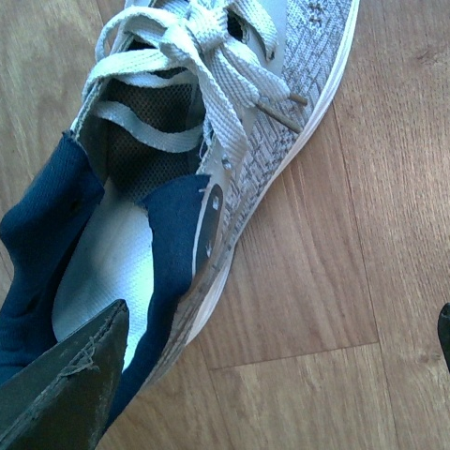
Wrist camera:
fingertip-to-padded navy collar seen at (x=48, y=226) lateral offset:
6.8 cm left
the padded navy collar seen at (x=48, y=226) up/down from approach axis (gripper frame):
1.6 cm up
depth of the padded navy collar seen at (x=48, y=226):
10.9 cm
